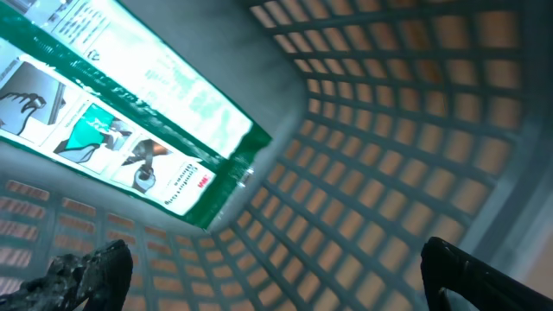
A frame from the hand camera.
Q: Lateral offset, tool tip to the green packet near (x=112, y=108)? [mm] Answer in JSON. Positive means right.
A: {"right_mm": -137}
Q: How far forward, along the gripper's axis, is the green packet from the tips of the jaws? [mm] Answer in JSON.
A: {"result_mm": 155}
